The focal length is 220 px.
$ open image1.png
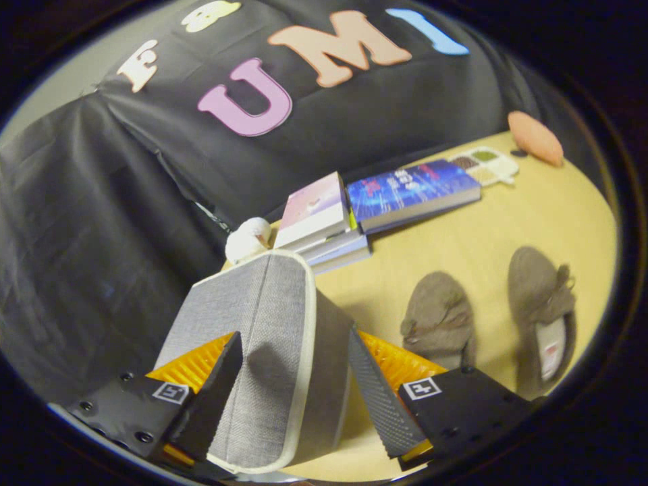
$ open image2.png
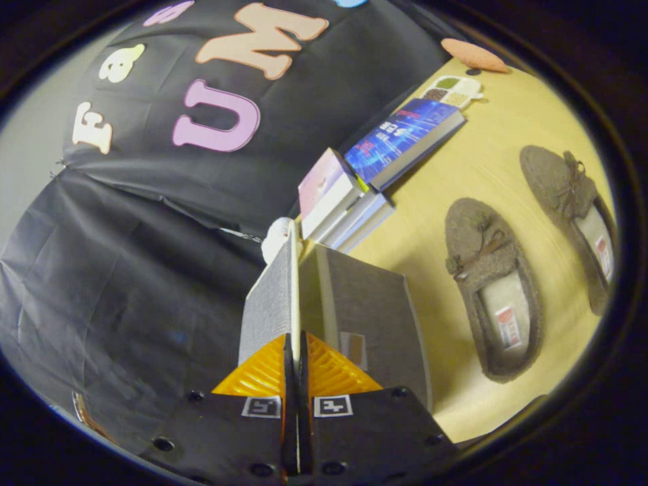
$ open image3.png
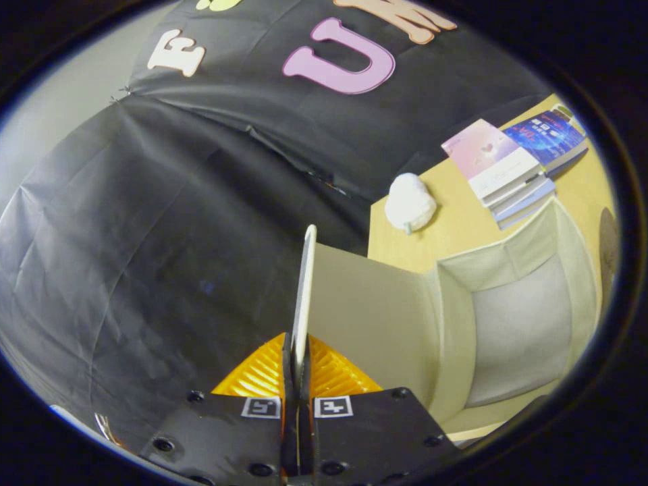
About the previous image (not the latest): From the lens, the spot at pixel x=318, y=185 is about 0.510 m away.
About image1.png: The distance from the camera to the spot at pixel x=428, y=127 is 0.594 m.
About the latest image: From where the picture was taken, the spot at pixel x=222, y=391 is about 0.066 m away.
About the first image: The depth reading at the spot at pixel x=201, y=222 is 0.887 m.
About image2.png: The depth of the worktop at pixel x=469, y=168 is 0.286 m.
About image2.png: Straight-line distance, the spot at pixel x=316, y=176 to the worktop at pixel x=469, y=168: 0.370 m.
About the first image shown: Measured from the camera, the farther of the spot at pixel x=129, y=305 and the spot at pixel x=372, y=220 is the spot at pixel x=129, y=305.
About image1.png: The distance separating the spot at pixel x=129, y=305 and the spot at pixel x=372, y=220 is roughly 0.807 m.
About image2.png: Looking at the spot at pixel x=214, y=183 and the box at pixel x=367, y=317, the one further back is the spot at pixel x=214, y=183.
